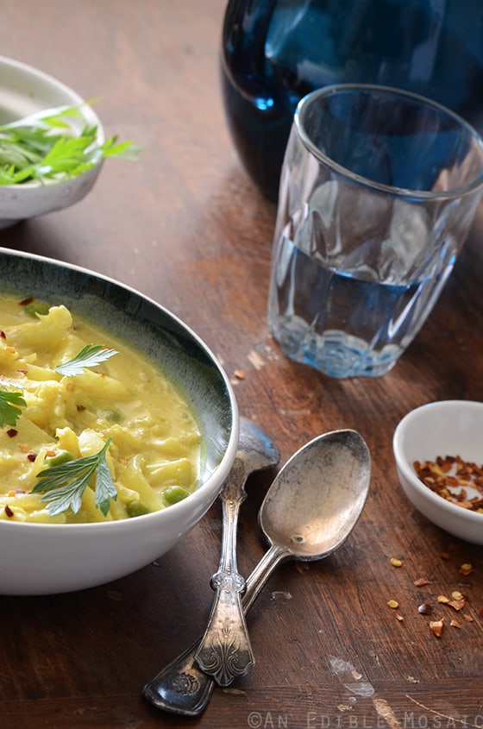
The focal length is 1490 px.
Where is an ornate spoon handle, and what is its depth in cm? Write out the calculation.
Pixel: (229, 587)
Edges: (222, 684), (238, 460)
Size in pixels = sqrt((238 - 222)**2 + (684 - 460)**2) = 225 px
True size ~ 9.0 cm
Depth = focal length * true size / size in pixels = 1490 * 9.0 / 225 = 59.6 cm
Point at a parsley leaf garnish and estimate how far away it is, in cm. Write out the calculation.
Pixel: (76, 483)
Edges: (33, 492), (109, 473)
Size in pixels = sqrt((109 - 33)**2 + (492 - 473)**2) = 78 px
True size ~ 3.0 cm
Depth = focal length * true size / size in pixels = 1490 * 3.0 / 78 = 57.3 cm
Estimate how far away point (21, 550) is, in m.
0.53
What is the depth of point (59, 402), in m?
0.61
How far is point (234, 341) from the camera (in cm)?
78.2
